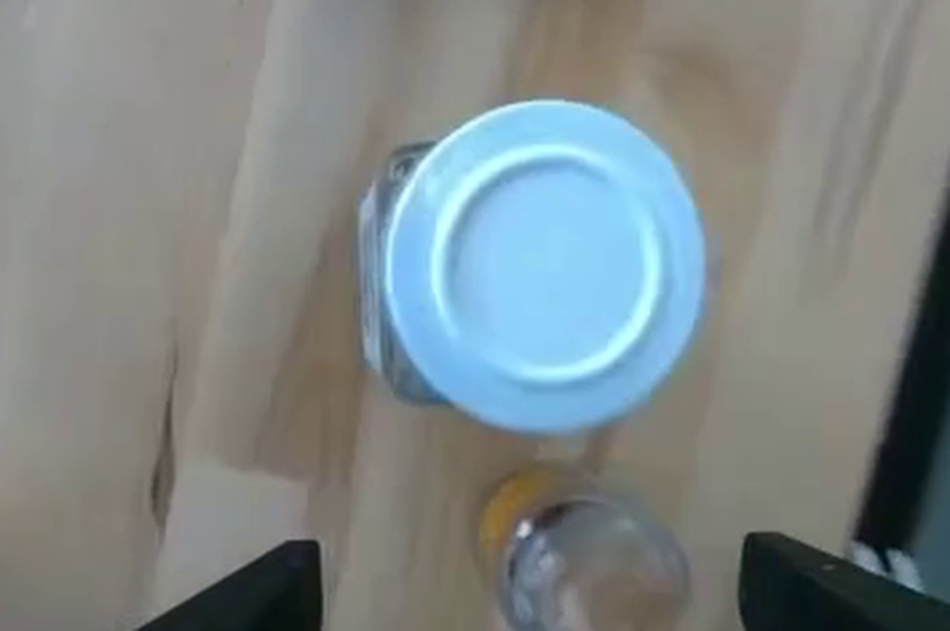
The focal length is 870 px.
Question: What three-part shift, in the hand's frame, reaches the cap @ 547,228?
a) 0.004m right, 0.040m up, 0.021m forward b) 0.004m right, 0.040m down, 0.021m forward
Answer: a

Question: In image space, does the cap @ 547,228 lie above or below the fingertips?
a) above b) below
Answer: a

